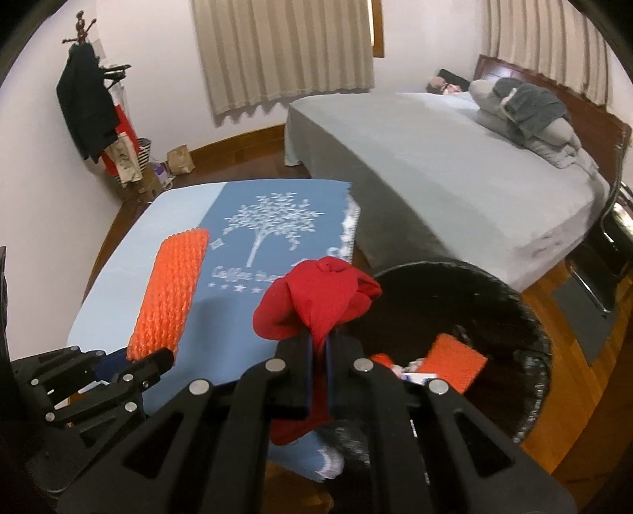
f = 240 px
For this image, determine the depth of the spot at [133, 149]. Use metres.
1.127 metres from the camera.
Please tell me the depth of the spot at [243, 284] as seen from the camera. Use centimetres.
I'd say 38.2 centimetres.
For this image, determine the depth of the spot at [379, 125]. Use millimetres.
The depth is 969 millimetres.
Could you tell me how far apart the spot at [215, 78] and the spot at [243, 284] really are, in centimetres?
Estimated: 204.9 centimetres.
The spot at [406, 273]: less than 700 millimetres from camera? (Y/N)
Y
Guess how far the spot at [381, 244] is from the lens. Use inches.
Somewhere near 33.2 inches.
